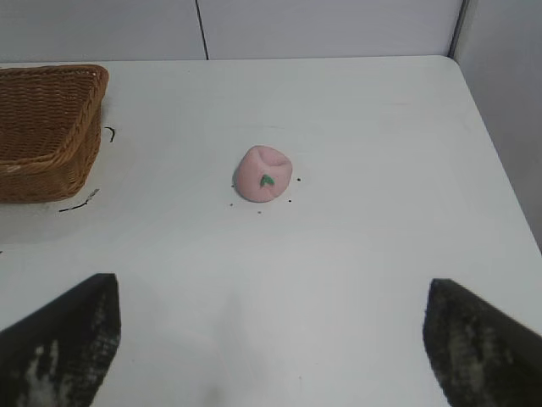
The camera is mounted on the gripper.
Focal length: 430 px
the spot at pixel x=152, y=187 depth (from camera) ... 504 millimeters
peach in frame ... true
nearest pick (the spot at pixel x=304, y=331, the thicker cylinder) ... no thicker cylinder visible
